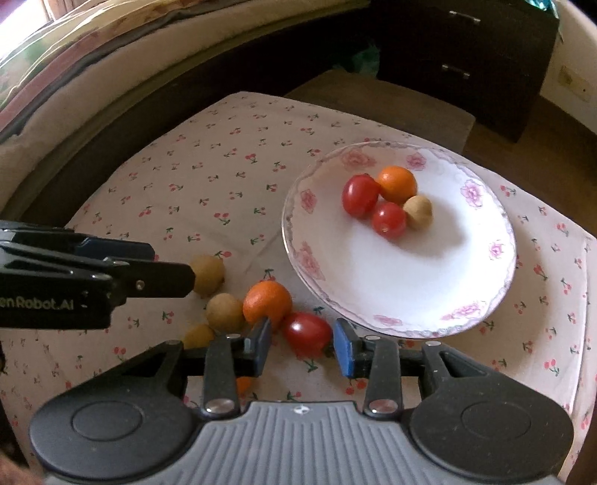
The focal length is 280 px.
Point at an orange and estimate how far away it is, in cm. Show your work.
Pixel: (267, 304)
Edge pixels: (244, 299), (292, 307)
Apparent size = √((292 - 244)² + (307 - 299)²) = 49 px
Actual size ≈ 3.2 cm
Depth = focal length · actual size / apparent size = 280 · 3.2 / 49 = 18.3 cm
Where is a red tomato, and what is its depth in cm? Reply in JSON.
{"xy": [306, 332], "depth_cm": 16.3}
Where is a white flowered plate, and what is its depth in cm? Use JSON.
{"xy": [410, 328], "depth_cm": 15.6}
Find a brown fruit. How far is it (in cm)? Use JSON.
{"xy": [418, 212], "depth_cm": 20.3}
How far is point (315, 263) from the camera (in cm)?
20.0
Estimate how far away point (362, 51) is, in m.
0.677
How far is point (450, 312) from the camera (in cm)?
16.8
